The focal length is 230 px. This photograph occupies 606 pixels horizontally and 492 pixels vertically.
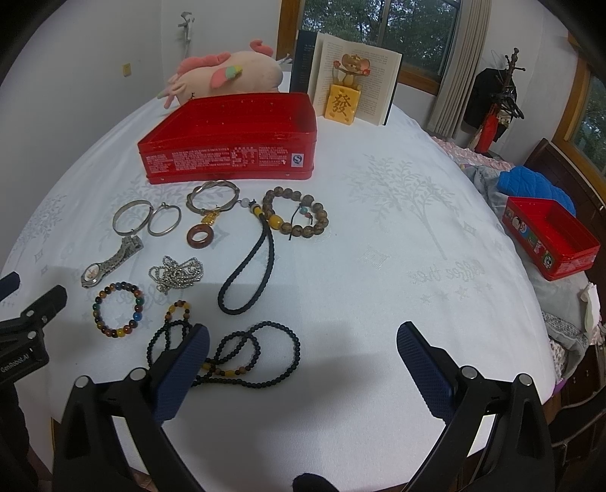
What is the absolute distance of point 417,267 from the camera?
0.738 feet

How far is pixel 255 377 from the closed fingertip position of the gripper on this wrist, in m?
0.066

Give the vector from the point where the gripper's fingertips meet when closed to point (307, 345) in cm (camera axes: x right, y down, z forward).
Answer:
(0.3, 3.1, 4.0)

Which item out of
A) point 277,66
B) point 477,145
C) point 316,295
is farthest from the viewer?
point 477,145

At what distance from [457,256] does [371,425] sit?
217 mm

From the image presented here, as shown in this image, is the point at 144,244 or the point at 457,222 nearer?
the point at 144,244

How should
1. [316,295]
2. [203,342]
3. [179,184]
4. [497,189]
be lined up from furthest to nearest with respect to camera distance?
1. [497,189]
2. [179,184]
3. [316,295]
4. [203,342]

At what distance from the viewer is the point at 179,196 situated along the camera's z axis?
0.266 metres

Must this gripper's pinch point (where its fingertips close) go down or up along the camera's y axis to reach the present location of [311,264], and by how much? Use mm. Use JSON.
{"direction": "up", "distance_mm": 30}

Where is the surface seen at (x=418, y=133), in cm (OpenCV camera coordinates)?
(30.8, -33.0, 49.8)

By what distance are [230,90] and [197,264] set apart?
0.483 meters

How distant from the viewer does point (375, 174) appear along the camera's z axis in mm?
326

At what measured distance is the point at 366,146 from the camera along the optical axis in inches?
15.43

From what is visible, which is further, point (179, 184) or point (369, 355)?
point (179, 184)

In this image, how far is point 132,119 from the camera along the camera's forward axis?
49.5 cm

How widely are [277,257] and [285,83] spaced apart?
80.2 cm

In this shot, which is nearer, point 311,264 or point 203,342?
point 203,342

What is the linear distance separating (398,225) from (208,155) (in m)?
0.252

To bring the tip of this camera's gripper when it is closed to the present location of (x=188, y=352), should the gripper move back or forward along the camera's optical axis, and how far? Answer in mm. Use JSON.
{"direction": "back", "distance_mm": 49}

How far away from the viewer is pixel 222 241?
22.7 cm

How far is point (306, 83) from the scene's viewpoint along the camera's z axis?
42.4 cm

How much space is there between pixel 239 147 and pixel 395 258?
0.222 metres

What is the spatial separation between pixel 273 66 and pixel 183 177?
16.13 inches

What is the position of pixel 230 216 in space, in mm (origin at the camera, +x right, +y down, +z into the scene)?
(-81, -47, 250)

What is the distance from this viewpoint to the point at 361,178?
0.314 metres

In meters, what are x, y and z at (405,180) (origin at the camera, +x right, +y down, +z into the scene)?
(0.165, -0.124, 0.329)

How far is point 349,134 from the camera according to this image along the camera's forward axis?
422 mm
